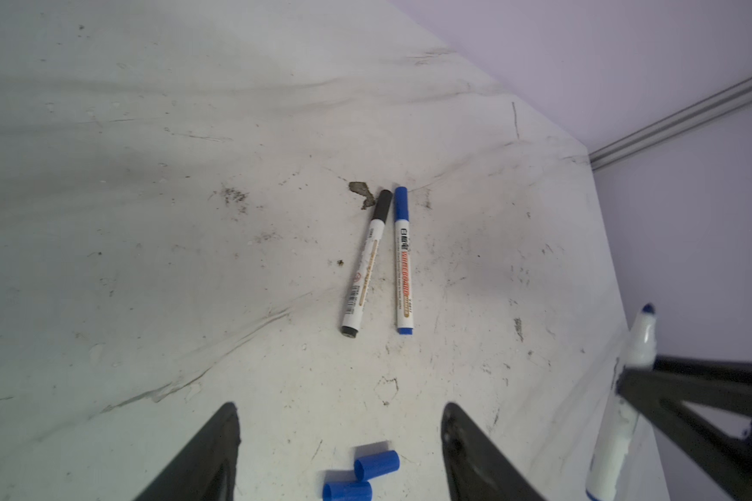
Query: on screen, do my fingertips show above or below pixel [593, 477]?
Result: above
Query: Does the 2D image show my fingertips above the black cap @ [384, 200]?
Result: no
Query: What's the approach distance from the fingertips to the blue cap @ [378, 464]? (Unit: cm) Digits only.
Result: 6.7
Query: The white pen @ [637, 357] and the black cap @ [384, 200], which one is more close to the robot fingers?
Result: white pen
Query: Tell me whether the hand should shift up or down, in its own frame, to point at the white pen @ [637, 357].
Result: down
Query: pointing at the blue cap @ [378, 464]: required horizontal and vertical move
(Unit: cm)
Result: right: 2.8, down: 14.1
